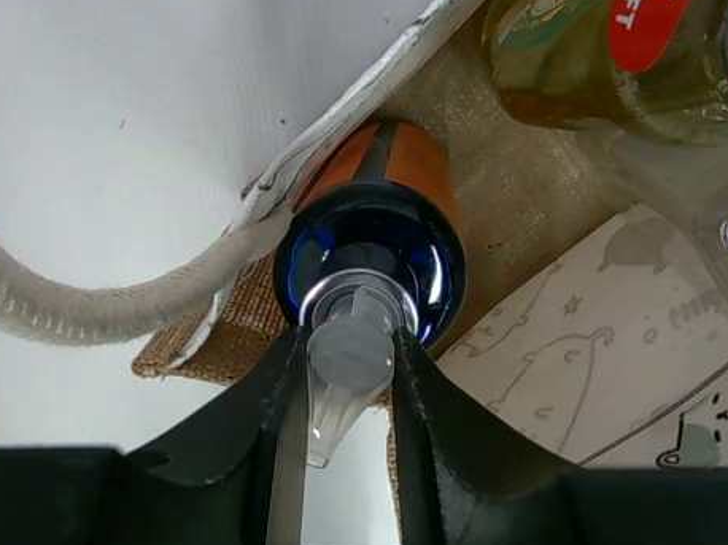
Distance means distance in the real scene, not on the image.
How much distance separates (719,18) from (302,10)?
0.674 ft

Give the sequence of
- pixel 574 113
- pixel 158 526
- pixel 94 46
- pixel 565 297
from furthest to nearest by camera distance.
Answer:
pixel 94 46
pixel 565 297
pixel 574 113
pixel 158 526

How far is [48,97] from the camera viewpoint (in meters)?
0.30

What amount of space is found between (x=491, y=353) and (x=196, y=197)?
0.537ft

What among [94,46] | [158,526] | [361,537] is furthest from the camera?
[361,537]

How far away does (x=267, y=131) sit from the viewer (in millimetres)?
298

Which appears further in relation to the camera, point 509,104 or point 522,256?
point 522,256

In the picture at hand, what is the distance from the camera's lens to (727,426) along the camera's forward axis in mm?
172

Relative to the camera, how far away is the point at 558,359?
0.796 ft

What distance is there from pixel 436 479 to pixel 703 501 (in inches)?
1.52

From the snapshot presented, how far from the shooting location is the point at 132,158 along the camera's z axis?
1.012 ft

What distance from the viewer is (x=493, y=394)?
9.78 inches

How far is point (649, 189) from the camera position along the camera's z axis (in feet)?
0.53

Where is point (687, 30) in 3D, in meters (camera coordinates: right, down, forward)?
(0.059, -0.044, 0.114)

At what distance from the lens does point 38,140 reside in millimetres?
309

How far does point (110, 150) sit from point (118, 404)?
15.1cm

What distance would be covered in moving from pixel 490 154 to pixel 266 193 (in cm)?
16.8

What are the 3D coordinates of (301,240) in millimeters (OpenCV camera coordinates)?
(-17, -9, 168)

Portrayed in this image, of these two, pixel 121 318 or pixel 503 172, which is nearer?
pixel 121 318

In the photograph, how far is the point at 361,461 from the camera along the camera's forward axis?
0.36 metres

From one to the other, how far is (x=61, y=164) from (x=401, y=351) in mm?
258

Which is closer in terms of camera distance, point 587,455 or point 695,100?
point 695,100

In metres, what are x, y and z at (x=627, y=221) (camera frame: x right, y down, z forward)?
(0.113, -0.022, 0.271)
